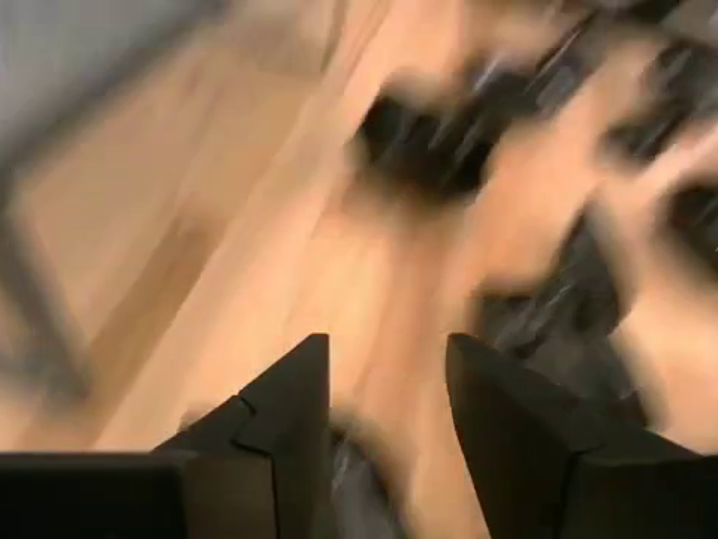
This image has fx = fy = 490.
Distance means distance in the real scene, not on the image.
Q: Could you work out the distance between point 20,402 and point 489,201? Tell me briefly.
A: Looks like 289 millimeters.
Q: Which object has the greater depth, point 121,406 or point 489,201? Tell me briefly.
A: It's point 489,201.
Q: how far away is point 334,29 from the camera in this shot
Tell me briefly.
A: Point 334,29 sits about 417 millimeters away.
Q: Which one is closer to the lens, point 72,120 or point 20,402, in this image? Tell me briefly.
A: Point 20,402 is in front.
